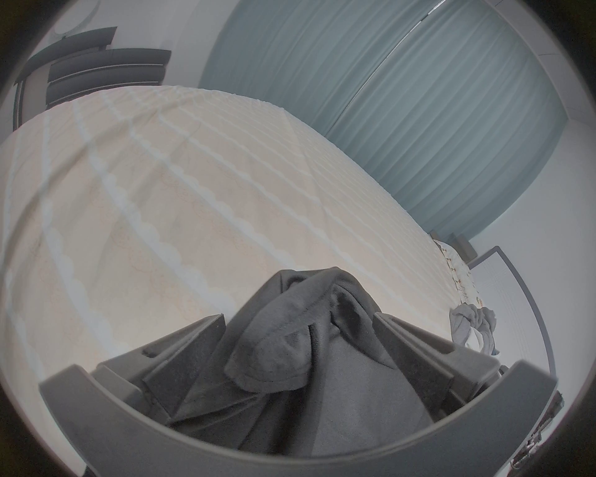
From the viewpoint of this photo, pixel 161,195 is 13.1 centimeters away.
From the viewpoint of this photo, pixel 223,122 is 30.7 centimeters away.
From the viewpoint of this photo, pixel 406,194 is 121.2 centimeters away.
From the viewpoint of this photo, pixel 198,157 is 19.3 centimeters away.
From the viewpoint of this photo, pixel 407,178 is 114.2 centimeters away.
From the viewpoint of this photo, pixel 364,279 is 22.9 centimeters away.
